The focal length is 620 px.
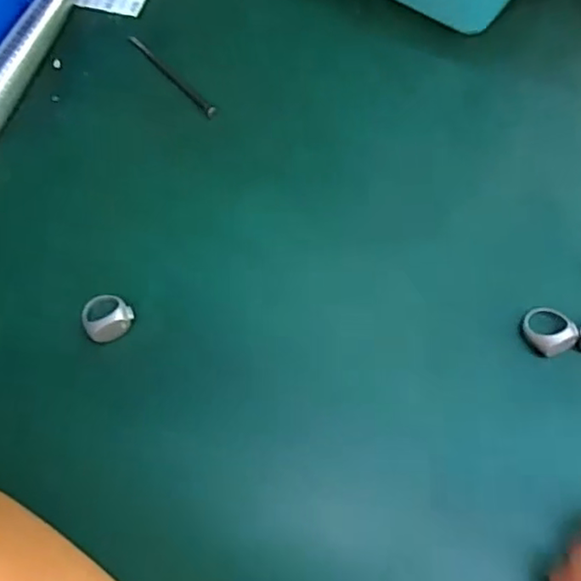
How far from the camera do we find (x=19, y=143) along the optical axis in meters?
0.330

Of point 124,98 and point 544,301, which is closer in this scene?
point 544,301

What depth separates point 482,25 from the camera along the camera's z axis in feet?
1.125

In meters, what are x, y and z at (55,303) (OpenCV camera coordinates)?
(-0.110, 0.006, 0.292)

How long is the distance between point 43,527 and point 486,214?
23.7 centimetres

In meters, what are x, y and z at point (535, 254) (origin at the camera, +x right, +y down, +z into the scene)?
(0.117, -0.017, 0.297)

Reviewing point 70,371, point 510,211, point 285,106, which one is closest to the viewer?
point 70,371

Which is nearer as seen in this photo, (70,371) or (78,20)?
(70,371)

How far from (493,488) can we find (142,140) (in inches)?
9.50

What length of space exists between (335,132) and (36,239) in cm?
16.3

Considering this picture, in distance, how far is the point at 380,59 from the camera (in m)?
0.353

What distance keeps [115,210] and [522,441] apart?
0.222 m

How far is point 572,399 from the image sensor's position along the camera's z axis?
0.276 metres

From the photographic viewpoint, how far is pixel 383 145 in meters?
0.326

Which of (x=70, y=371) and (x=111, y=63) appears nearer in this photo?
(x=70, y=371)

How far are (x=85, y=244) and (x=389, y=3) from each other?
226mm

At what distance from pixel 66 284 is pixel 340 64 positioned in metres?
0.192

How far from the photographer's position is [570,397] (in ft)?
0.907

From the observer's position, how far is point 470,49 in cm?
35.3

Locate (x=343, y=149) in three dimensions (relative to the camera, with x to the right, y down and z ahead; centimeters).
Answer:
(2.8, -7.4, 32.5)

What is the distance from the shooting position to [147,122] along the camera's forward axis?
333mm

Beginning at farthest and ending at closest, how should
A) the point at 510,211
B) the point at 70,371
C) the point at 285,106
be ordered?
the point at 285,106, the point at 510,211, the point at 70,371

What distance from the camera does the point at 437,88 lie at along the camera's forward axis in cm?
34.2
